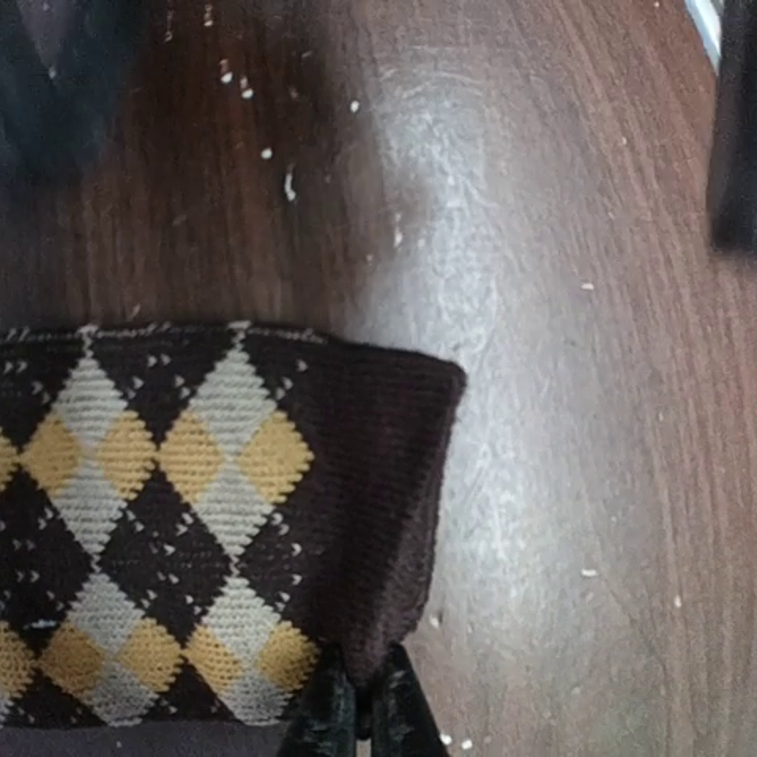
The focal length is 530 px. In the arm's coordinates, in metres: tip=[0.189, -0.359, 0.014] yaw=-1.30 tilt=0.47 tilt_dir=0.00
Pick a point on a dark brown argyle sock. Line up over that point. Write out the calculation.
Dark brown argyle sock: at (108, 505)
Where the gripper would land: (358, 653)
Offset right in the image ≈ -0.047 m
Offset up in the image ≈ 0.033 m
Image right, in the arm's axes = (cos(yaw), sin(yaw)) = (cos(-1.30), sin(-1.30)) = (0.267, -0.964)
Image up, in the arm's axes = (-sin(yaw), cos(yaw)) = (0.964, 0.267)
Move = offset right * image right + offset up * image up = -0.047 * (0.267, -0.964) + 0.033 * (0.964, 0.267) = (0.019, 0.054) m
Target = tip + move = (0.189, -0.359) + (0.019, 0.054) = (0.208, -0.305) m
Distance to move = sqrt(0.019^2 + 0.054^2) = 0.057 m
Already lined up (within 0.02 m)? 0.057 >= 0.02, so no
